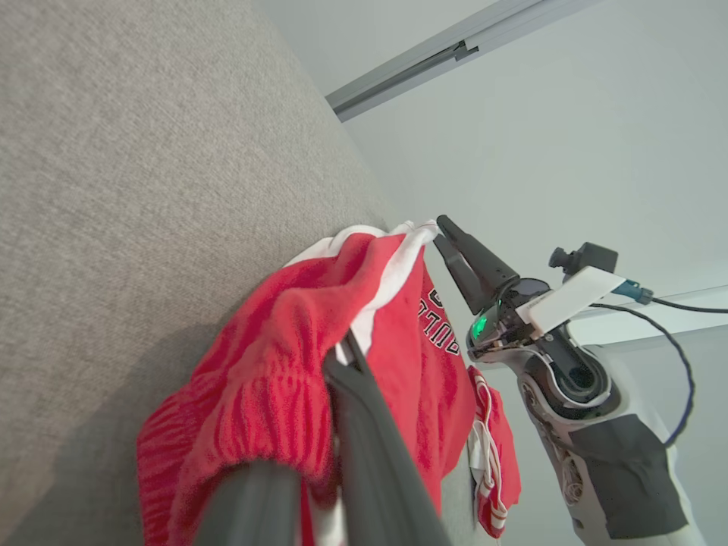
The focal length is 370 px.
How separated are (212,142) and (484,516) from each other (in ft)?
1.264

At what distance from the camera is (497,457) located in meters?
0.367

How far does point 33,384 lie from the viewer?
0.071 metres

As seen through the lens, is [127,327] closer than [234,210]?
Yes

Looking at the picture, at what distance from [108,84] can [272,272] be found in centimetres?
8.3

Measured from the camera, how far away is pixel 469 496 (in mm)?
367

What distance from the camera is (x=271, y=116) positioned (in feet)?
0.562

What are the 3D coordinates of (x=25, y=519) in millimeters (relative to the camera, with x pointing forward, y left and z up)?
(66, 68, -50)

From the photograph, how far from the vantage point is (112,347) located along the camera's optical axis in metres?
0.087

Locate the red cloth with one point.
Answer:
(265, 379)

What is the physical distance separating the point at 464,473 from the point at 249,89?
1.217 feet

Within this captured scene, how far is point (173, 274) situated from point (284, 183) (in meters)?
0.077

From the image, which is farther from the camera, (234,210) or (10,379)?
(234,210)

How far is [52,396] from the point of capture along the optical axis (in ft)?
0.243

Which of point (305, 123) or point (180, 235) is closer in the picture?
point (180, 235)

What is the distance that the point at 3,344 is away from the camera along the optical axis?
67 millimetres

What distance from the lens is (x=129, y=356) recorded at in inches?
3.59

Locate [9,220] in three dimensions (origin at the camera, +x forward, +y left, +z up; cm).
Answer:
(7.1, 7.7, 1.1)
